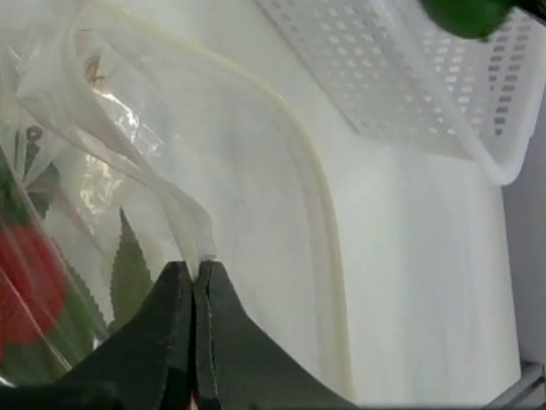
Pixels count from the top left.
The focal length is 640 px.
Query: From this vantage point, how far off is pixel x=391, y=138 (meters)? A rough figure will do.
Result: 0.46 meters
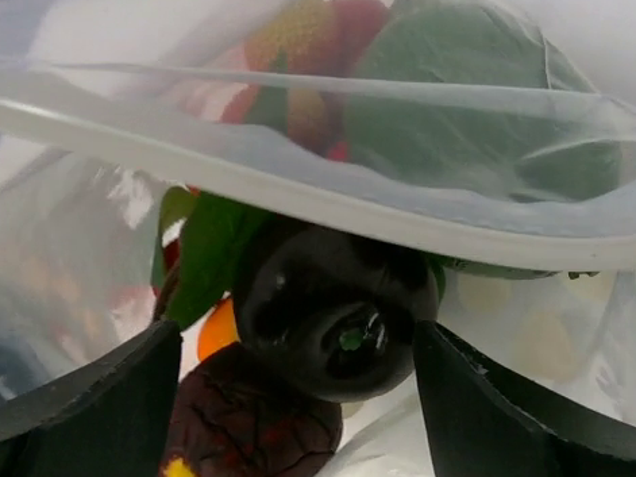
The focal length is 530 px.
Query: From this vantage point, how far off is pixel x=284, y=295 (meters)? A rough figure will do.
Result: 0.15 meters
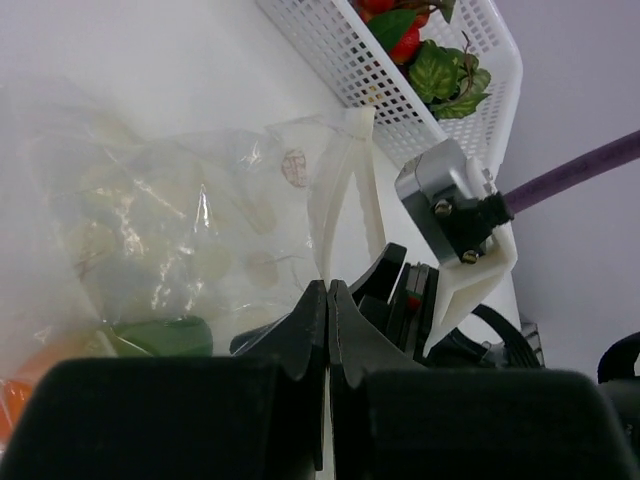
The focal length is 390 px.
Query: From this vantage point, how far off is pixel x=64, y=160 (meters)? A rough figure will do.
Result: 0.26 meters
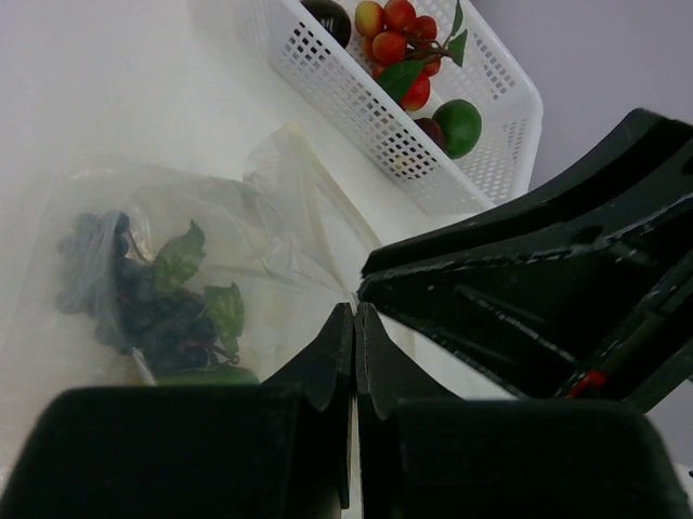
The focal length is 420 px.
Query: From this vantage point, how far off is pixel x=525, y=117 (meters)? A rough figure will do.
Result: 0.57 meters
